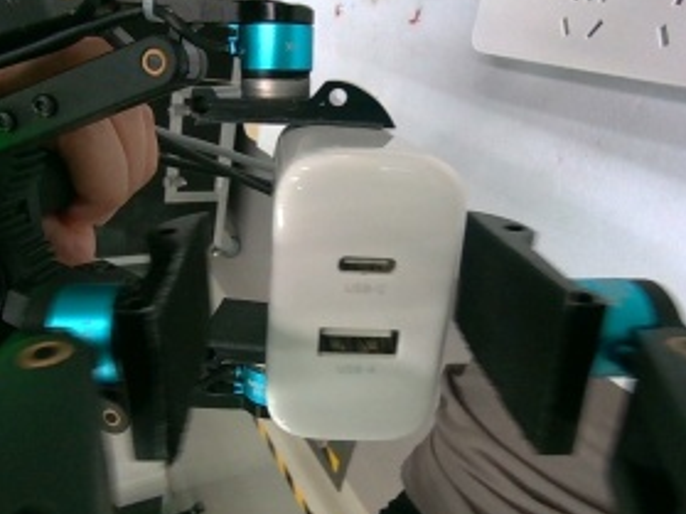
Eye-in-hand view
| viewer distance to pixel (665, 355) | 7.6 cm |
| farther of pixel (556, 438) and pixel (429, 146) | pixel (429, 146) |
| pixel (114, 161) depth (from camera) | 16.1 cm |
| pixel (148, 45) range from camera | 12.0 cm |
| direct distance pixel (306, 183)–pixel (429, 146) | 26.5 cm |
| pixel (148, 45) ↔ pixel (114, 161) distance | 5.3 cm |
